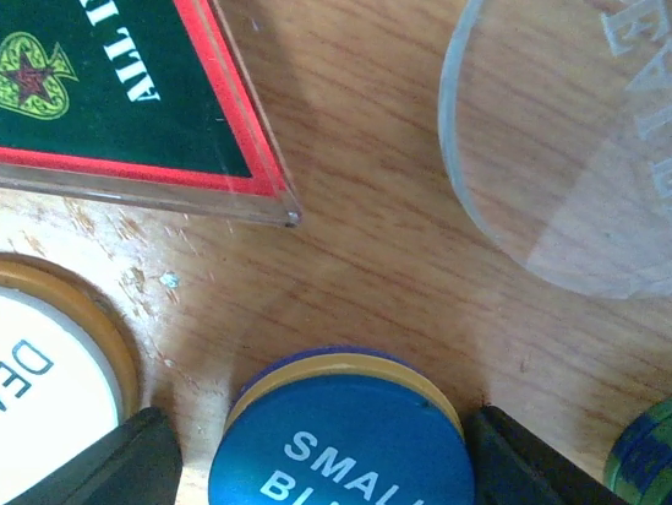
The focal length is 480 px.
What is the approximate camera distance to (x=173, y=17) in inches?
2.66

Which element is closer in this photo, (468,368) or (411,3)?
(411,3)

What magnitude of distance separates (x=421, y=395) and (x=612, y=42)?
0.063 metres

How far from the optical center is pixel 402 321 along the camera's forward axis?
0.289 ft

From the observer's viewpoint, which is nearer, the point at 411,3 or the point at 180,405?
the point at 411,3

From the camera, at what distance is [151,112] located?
0.072m

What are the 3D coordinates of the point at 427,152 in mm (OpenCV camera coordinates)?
(15, -16, 79)

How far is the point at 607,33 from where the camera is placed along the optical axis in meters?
0.073

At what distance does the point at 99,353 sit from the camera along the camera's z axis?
0.082 meters

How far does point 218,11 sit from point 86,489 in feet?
0.223

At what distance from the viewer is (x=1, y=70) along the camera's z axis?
0.226 ft

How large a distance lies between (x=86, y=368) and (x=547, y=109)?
8.8 cm

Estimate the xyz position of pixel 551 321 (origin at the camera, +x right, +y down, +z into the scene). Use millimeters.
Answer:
(39, 13, 89)

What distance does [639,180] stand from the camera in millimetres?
80

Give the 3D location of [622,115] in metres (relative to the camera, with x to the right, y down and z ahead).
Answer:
(0.045, -0.021, 0.077)

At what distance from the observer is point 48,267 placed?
8.2cm

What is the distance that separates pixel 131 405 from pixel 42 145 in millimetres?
49

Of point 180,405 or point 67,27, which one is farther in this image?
point 180,405

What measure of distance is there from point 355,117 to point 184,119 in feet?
0.087

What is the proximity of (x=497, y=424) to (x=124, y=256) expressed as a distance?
70 millimetres

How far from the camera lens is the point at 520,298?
87 mm
